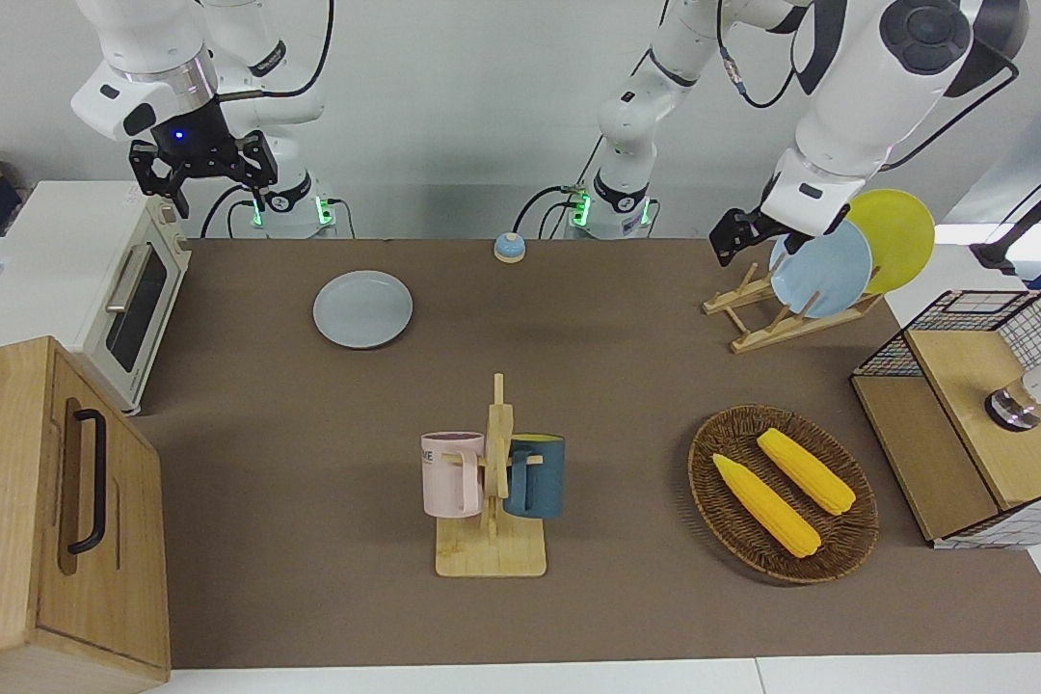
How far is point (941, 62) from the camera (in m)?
0.465
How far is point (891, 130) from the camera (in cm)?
51.6
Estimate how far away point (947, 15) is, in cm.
46.8
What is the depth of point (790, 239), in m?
0.774
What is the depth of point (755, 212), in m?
0.699
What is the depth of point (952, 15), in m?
0.467
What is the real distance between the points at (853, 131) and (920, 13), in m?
0.095
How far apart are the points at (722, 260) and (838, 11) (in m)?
0.304
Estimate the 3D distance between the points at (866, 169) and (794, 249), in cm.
21.4
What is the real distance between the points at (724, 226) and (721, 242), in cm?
2.1
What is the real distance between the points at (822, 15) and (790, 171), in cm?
13.8
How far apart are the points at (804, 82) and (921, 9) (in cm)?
10.8
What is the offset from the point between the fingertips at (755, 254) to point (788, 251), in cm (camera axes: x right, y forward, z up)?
4.2, -0.5, 0.4
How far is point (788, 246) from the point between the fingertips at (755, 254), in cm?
4.3
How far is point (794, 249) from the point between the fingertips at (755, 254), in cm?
4.7
